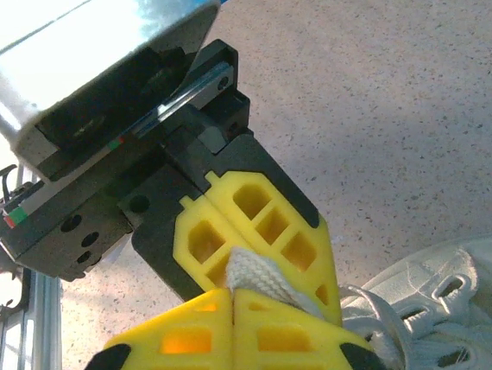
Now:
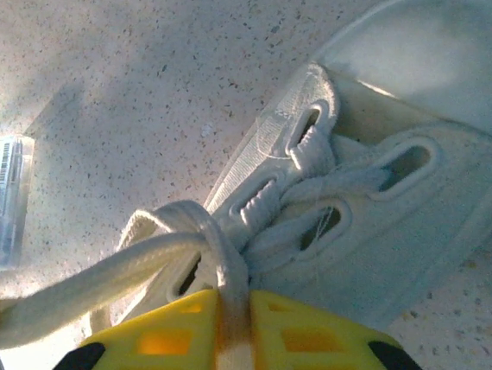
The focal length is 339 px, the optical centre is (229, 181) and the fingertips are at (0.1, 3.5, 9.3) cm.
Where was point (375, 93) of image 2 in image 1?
out of view
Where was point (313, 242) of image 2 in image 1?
[447, 364]
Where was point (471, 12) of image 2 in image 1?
out of view
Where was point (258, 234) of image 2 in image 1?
[415, 340]
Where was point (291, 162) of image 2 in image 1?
[438, 305]
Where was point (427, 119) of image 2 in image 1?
out of view
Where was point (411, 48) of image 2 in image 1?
out of view
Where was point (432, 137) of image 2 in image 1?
out of view
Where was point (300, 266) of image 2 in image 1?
out of view
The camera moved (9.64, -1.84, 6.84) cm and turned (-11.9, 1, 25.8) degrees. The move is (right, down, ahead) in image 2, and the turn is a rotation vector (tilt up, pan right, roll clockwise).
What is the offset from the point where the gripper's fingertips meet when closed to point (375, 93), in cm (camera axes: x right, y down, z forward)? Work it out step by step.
Same point in image 1: out of view, so can't triangulate
Depth ≈ 11.0 cm
Right of the camera = (x - centre x) * depth / focal length = (375 - 229) * 11.0 / 339 = 4.7 cm
Down from the camera = (y - centre y) * depth / focal length = (93 - 181) * 11.0 / 339 = -2.9 cm
Offset = (right, down, depth) - fingertips = (4.7, -2.9, 11.0) - (0.1, 3.5, 9.3) = (4.6, -6.4, 1.7) cm
Between the fingers? no
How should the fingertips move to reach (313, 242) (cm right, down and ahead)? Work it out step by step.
Same point in image 1: (447, 364)
Lens distortion: small
With the camera's turn undone = (447, 364) rotated by (11.9, -1, -25.8) degrees = (466, 181)
Shift in x = 466 - 313 = 153 px
Pixels from centre = 466 - 229 = 237 px
Depth = (focal length * move right - pixels from centre * move ahead) / shift = (339 * 9.64 - 237 * 6.84) / 153 = (3267.96 - 1621.08) / 153 = 1646.88 / 153 = 10.8 cm
Right of the camera = (x - centre x) * depth / focal length = (313 - 229) * 10.8 / 339 = 2.7 cm
Down from the camera = (y - centre y) * depth / focal length = (242 - 181) * 10.8 / 339 = 1.9 cm
Offset = (right, down, depth) - fingertips = (2.7, 1.9, 10.8) - (0.1, 3.5, 9.3) = (2.6, -1.6, 1.5) cm
Between the fingers? no
